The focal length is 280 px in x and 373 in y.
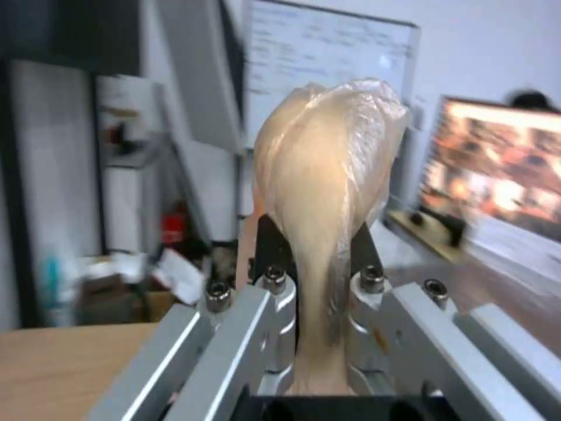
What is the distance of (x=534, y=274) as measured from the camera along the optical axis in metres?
0.27

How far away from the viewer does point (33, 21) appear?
0.69m

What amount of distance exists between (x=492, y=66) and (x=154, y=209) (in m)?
3.48

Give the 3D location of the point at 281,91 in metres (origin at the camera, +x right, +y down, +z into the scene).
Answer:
(0.012, -0.776, 2.591)

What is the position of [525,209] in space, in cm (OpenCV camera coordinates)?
(85.3, 1.1, 98.1)

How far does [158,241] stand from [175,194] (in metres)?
0.42

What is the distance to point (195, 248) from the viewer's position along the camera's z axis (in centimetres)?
252.1

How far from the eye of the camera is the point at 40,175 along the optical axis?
2.963 ft

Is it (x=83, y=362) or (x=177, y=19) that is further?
(x=177, y=19)

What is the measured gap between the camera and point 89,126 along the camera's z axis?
1155 mm

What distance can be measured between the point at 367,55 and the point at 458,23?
0.99 meters

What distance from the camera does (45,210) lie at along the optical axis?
936 mm

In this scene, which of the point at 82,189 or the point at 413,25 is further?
the point at 413,25

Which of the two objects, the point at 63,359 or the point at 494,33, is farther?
the point at 494,33

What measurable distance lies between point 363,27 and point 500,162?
192.7 centimetres

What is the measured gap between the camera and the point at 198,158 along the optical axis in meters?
2.73

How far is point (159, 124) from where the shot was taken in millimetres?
2492

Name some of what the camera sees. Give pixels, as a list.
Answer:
- knotted beige plastic bag (326, 176)
